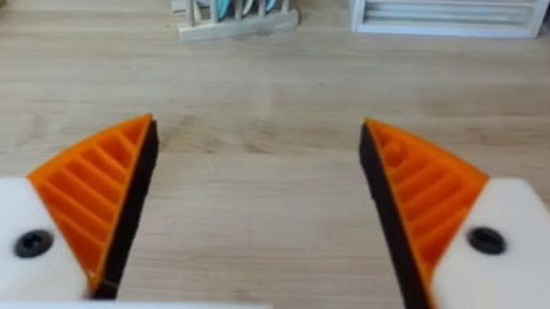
What's the length of the vector from the point at (x=356, y=266) to the point at (x=269, y=202) in cm? No need to be exact. Digits only.
7
Work out how far the point at (x=269, y=202) is from the camera's viewpoint. I need it in cm. No need to be exact. Digits only.
36
Depth-wise, the point at (x=241, y=119) or the point at (x=370, y=277): which comes first?
point at (x=370, y=277)
